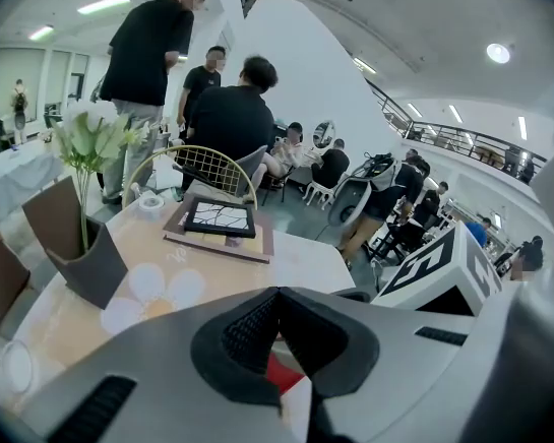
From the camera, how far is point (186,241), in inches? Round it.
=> 11
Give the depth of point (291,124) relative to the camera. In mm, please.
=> 1744
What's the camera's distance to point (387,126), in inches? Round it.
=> 107
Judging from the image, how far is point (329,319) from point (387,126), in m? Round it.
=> 4.32
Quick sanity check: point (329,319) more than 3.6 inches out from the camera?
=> No
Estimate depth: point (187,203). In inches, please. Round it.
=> 13
